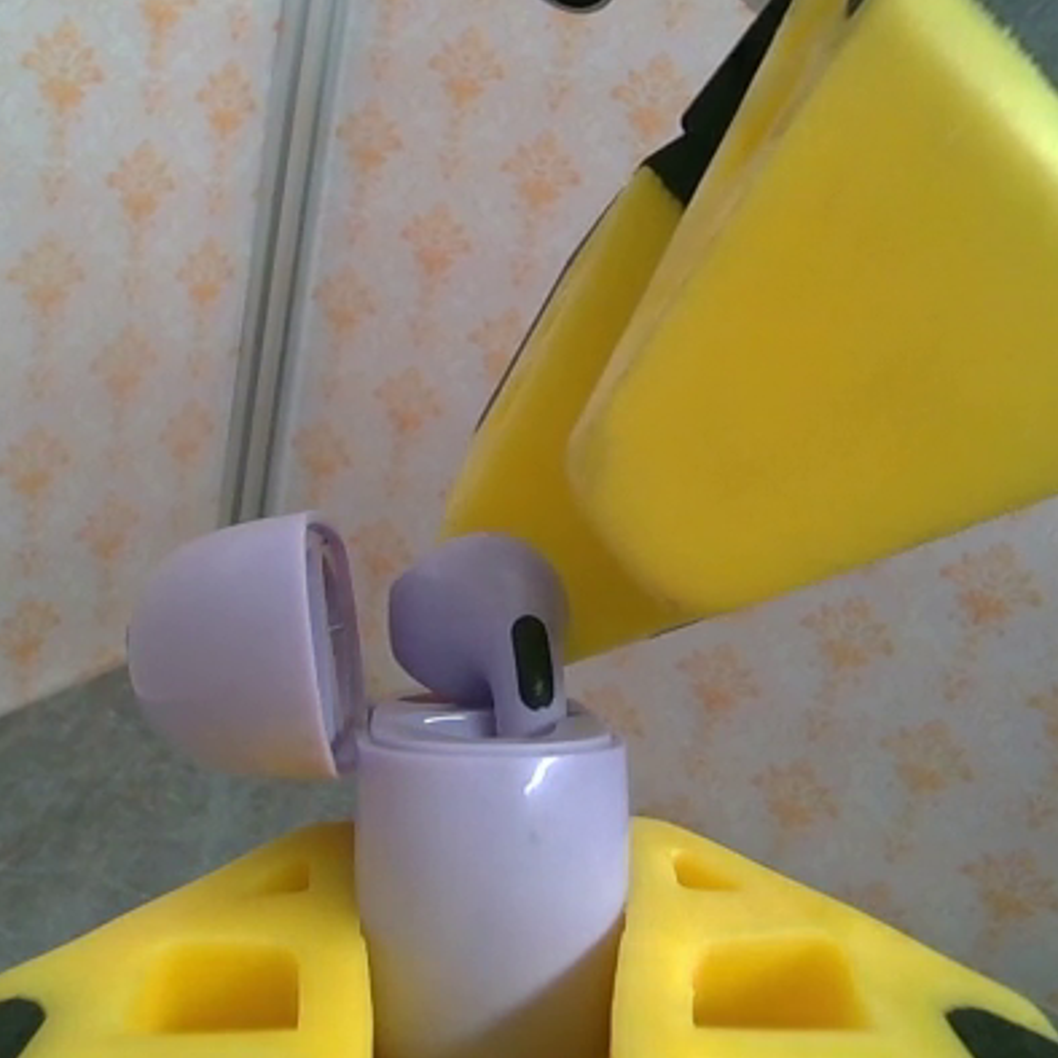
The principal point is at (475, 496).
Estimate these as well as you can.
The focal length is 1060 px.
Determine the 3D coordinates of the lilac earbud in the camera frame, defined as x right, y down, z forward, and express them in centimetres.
(0.1, 0.9, 7.9)
